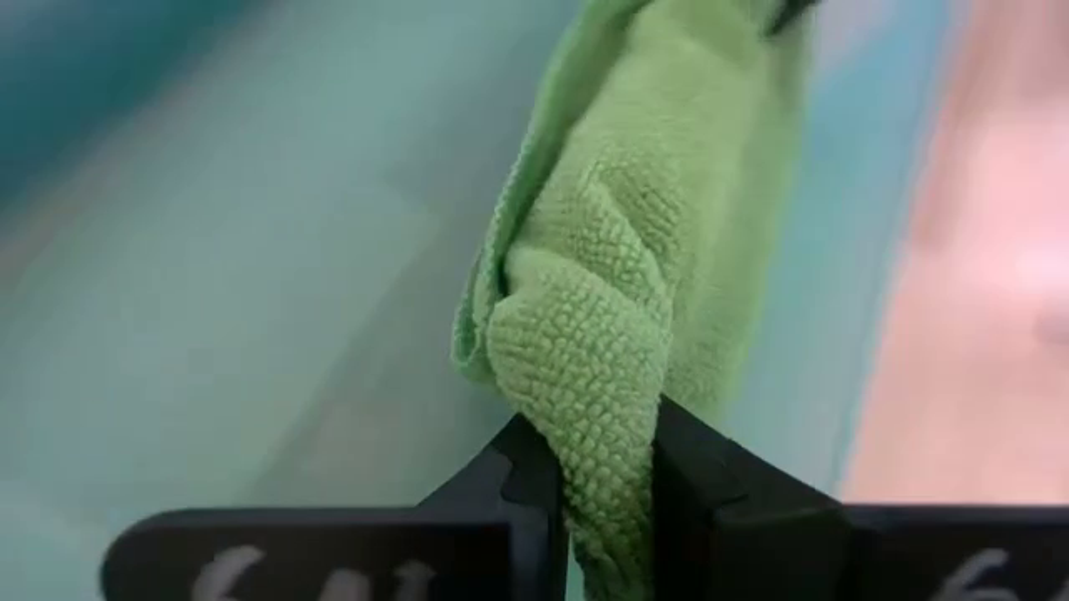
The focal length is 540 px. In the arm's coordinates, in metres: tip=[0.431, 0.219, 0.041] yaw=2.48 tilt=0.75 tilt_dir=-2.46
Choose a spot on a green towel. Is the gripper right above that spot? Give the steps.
Green towel: pixel (643, 251)
Going straight down, the gripper lands at: (589, 400)
Offset right in the picture ≈ 0.004 m
Offset up in the picture ≈ 0.021 m
Picture right, in the arm's axes = (cos(yaw), sin(yaw)) = (cos(2.48), sin(2.48)) = (-0.789, 0.614)
Picture up, in the arm's axes = (-sin(yaw), cos(yaw)) = (-0.614, -0.789)
Move = offset right · picture right + offset up · picture up = 0.004 · (-0.789, 0.614) + 0.021 · (-0.614, -0.789) = (-0.016, -0.014) m
Goal = tip + move = (0.431, 0.219) + (-0.016, -0.014) = (0.415, 0.205) m
Length of the move = √((-0.016)² + (-0.014)²) = 0.021 m
Lined up (within 0.02 m)? 0.021 ≥ 0.02, so no
